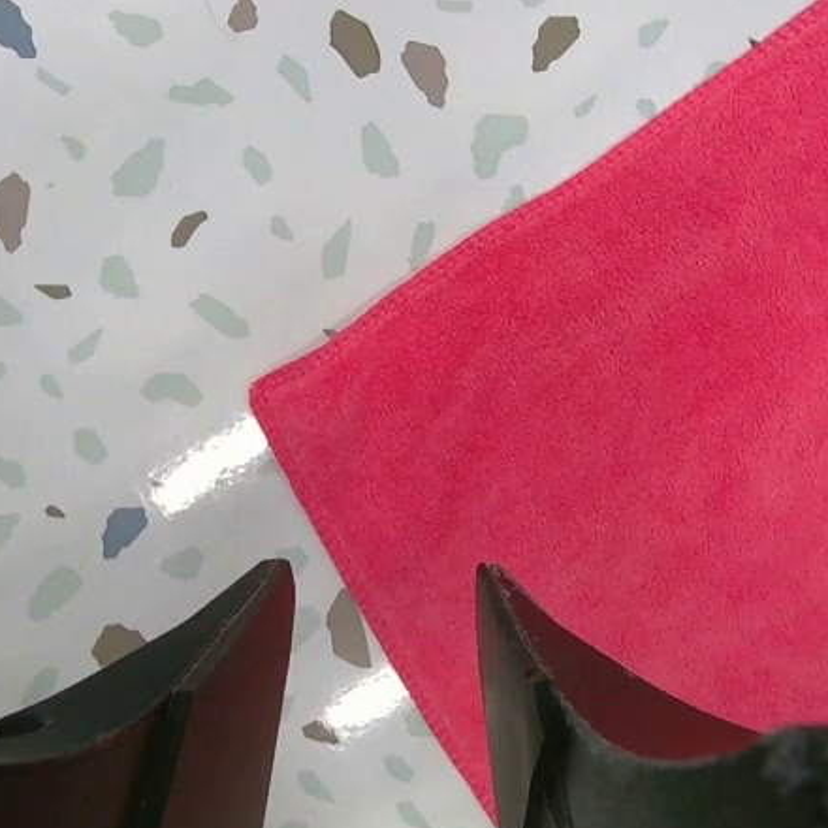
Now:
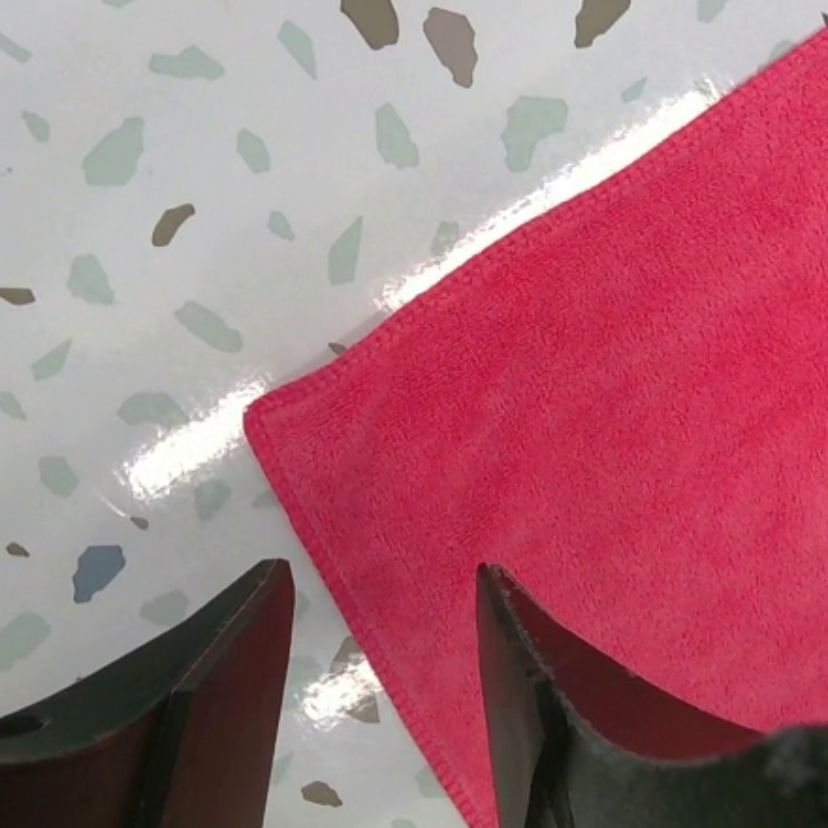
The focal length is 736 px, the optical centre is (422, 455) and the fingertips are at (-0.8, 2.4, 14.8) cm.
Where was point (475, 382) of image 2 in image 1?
[450, 361]
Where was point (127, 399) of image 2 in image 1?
[149, 380]
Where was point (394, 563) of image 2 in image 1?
[382, 521]
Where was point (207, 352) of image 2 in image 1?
[219, 338]
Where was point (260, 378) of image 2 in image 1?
[263, 360]
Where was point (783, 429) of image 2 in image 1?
[727, 401]
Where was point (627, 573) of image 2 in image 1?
[590, 530]
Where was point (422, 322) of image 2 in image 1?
[403, 309]
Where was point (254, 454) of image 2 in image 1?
[259, 426]
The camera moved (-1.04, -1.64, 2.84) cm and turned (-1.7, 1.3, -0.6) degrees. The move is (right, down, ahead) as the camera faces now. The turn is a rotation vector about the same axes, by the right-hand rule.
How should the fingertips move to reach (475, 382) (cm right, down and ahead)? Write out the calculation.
Same point in image 1: (450, 361)
Lens distortion: small
Without the rotation = (450, 361) rotated by (1.7, -1.3, 0.6) degrees = (434, 339)
Shift in y = 339 − 382 = -43 px
Pixels from centre = 339 − 455 = -116 px
Depth = (focal length × move down − pixels from centre × move ahead) ÷ shift = (736 × (-1.64) − (-116) × 2.84) ÷ (-43) = (-1207.04 − (-329.44)) ÷ (-43) = -877.6 ÷ (-43) = 20.4 cm
Right of the camera = (x − centre x) × depth ÷ focal length = (475 − 422) × 20.4 ÷ 736 = 1.5 cm
Down from the camera = (y − centre y) × depth ÷ focal length = (382 − 455) × 20.4 ÷ 736 = -2.0 cm
Offset = (right, down, depth) − fingertips = (1.5, -2.0, 20.4) − (-0.8, 2.4, 14.8) = (2.3, -4.4, 5.6) cm
Between the fingers? no
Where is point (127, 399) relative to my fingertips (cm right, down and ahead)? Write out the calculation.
Same point in image 1: (149, 380)
Lens distortion: small
Without the rotation = (149, 380) rotated by (1.7, -1.3, 0.6) degrees = (130, 354)
Shift in y = 354 − 399 = -45 px
Pixels from centre = 354 − 455 = -101 px
Depth = (focal length × move down − pixels from centre × move ahead) ÷ shift = (736 × (-1.64) − (-101) × 2.84) ÷ (-45) = (-1207.04 − (-286.84)) ÷ (-45) = -920.2 ÷ (-45) = 20.4 cm
Right of the camera = (x − centre x) × depth ÷ focal length = (127 − 422) × 20.4 ÷ 736 = -8.2 cm
Down from the camera = (y − centre y) × depth ÷ focal length = (399 − 455) × 20.4 ÷ 736 = -1.6 cm
Offset = (right, down, depth) − fingertips = (-8.2, -1.6, 20.4) − (-0.8, 2.4, 14.8) = (-7.4, -4.0, 5.6) cm
Between the fingers? no
